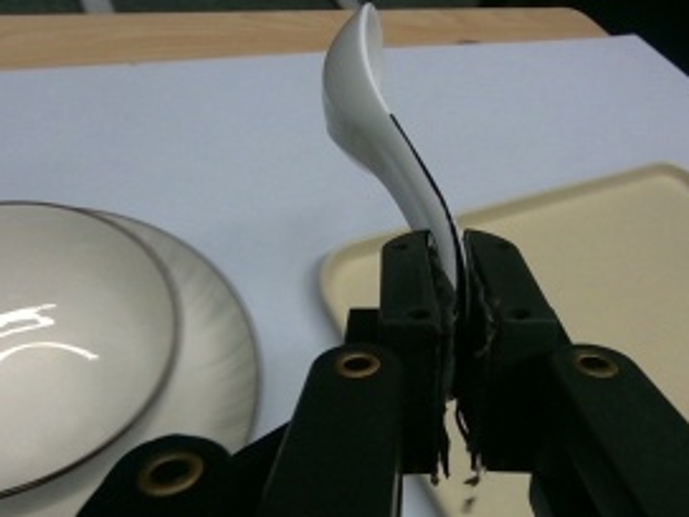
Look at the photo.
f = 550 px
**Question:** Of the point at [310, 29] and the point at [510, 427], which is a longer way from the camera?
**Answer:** the point at [310, 29]

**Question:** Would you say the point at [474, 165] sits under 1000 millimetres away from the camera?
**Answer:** yes

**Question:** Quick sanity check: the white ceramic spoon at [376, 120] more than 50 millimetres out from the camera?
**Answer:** yes

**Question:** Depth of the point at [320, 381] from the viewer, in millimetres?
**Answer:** about 70 millimetres

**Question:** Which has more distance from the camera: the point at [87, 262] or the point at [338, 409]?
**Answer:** the point at [87, 262]

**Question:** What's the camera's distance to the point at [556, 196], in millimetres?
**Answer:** about 405 millimetres

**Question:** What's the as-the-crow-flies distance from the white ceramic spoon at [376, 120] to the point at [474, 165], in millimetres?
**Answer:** about 323 millimetres

